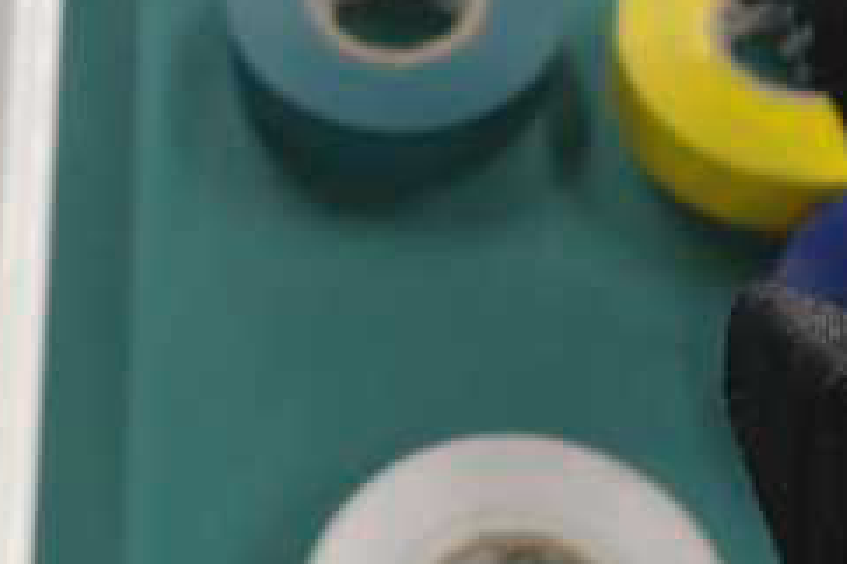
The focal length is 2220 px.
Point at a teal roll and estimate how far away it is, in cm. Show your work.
Pixel: (397, 5)
Opposite edges: (229, 28), (558, 28)
Size in pixels = 558 − 229 = 329 px
Physical size ≈ 6.8 cm
Distance from the camera = focal length × physical size ÷ size in pixels = 2220 × 6.8 ÷ 329 = 45.9 cm
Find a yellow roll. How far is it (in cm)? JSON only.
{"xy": [747, 152], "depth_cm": 44.3}
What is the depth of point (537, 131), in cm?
46.9
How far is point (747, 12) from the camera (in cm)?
46.7
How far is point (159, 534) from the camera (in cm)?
41.6
